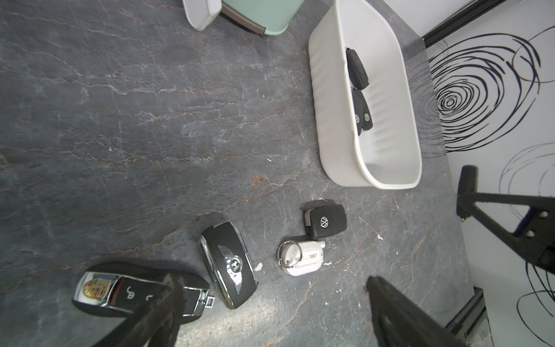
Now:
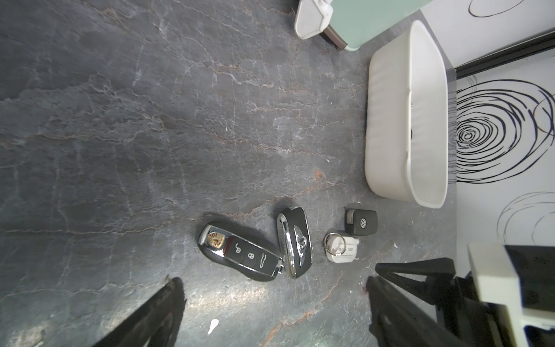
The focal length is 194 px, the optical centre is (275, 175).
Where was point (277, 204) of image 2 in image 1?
[201, 223]
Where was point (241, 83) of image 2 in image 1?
[126, 93]
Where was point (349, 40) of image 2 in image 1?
[267, 24]
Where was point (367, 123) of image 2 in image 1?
[315, 110]
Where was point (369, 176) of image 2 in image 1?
[326, 168]
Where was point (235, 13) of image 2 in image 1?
[107, 16]
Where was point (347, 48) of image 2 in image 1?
[268, 32]
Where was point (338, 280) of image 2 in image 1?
[306, 294]
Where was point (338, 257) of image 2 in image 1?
[297, 268]
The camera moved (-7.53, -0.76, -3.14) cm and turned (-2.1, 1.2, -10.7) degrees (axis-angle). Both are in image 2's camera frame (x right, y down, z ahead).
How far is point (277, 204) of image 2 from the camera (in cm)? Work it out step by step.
In image 1: (201, 223)
Lens distortion: small
Corrected for the turn = (201, 223) rotated by (2.1, -1.2, 10.7) degrees = (190, 201)
Disparity in x = 190 - 277 = -87 px
Pixels from centre = 190 - 275 = -85 px
Depth = (focal length × move right - pixels from centre × move ahead) / disparity = (194 × (-7.53) - (-85) × (-3.14)) / (-87) = (-1460.82 - 266.9) / (-87) = -1727.72 / (-87) = 19.9 cm
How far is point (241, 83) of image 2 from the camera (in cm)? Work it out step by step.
In image 1: (126, 93)
Lens distortion: small, but non-square pixels can throw off triangulation
Estimated depth ≈ 17.9 cm
